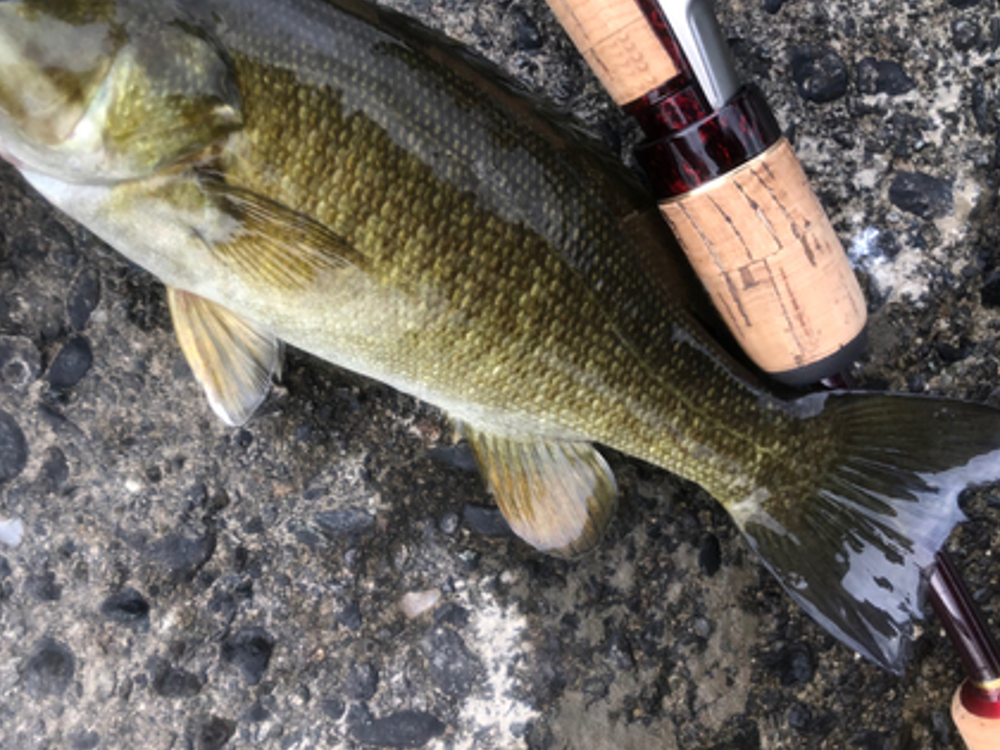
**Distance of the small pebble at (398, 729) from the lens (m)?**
0.229

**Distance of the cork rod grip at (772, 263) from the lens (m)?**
0.196

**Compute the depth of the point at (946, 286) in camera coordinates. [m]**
0.238

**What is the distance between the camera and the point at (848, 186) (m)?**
0.235

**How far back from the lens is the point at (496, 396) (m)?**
0.210

